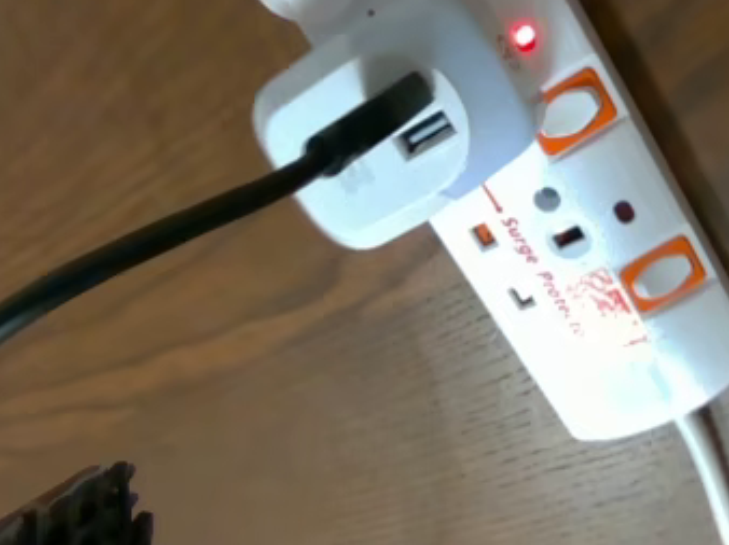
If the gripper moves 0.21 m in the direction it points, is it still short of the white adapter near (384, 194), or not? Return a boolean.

False

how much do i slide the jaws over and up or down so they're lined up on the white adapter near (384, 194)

0.02 m to the left, 0.01 m up

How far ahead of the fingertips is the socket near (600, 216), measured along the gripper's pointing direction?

0.11 m

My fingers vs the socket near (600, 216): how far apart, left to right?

0.04 m to the right

